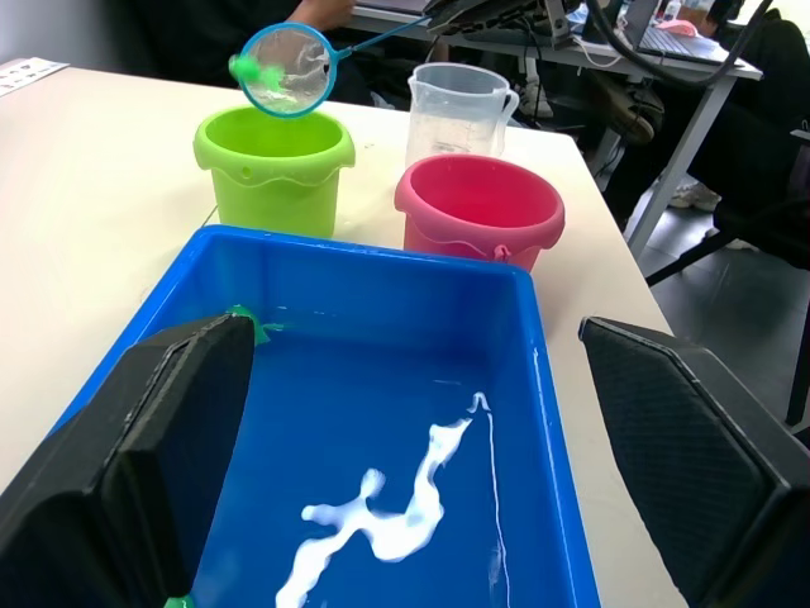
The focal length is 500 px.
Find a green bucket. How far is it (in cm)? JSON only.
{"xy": [274, 167], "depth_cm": 31.0}
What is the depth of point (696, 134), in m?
1.112
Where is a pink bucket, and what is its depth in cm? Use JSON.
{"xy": [479, 208], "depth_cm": 39.1}
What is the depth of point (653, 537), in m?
0.075
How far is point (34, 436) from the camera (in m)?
0.247
